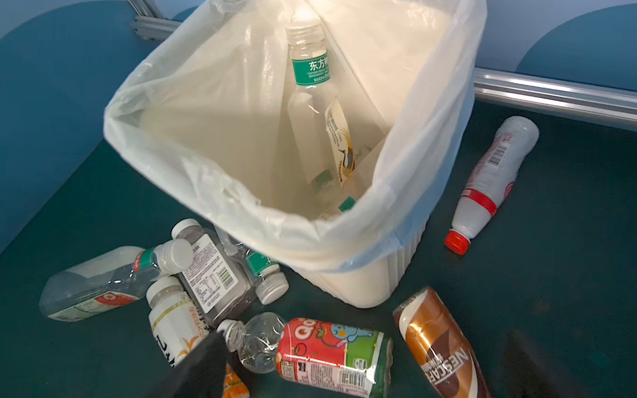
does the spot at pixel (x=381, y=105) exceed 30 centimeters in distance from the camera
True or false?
True
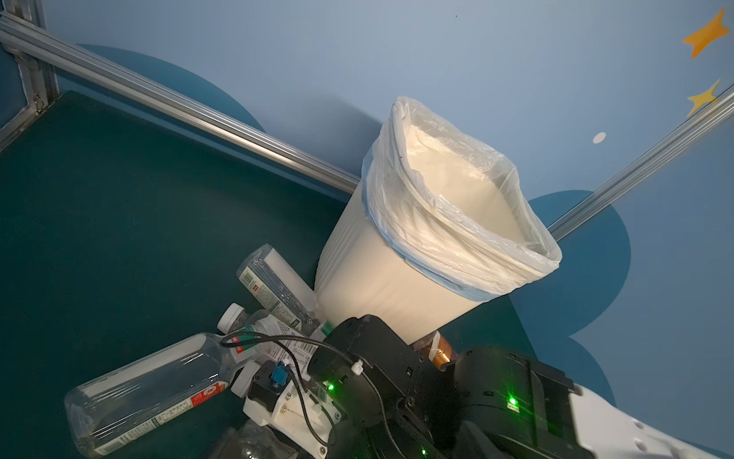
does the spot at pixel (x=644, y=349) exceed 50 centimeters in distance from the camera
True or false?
True
